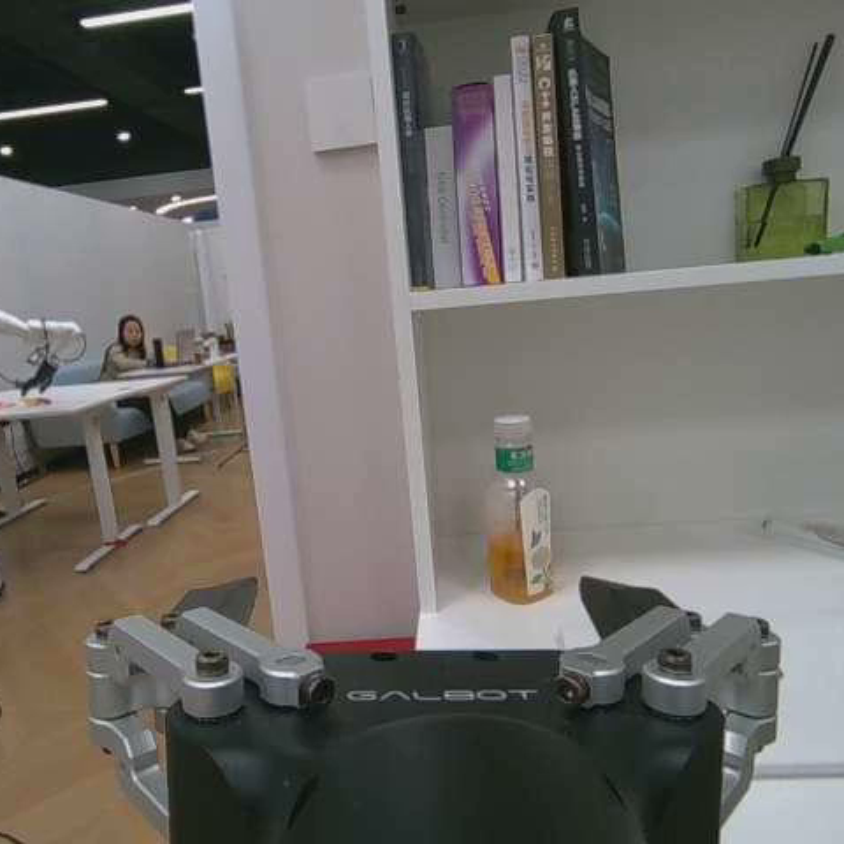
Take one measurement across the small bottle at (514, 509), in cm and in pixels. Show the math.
Real size ≈ 6.8 cm
Endpoints: (485, 511), (549, 508)
Apparent size = √((549 - 485)² + (511 - 508)²) = 64 px
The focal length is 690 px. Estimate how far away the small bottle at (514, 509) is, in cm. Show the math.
Distance from the camera = focal length · real size / apparent size = 690 · 6.8 / 64 = 73.3 cm
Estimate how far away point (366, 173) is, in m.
0.894
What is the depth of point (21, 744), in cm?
188.2
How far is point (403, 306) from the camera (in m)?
0.690
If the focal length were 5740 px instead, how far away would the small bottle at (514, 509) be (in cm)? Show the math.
Distance from the camera = focal length · real size / apparent size = 5740 · 6.8 / 64 = 609.9 cm
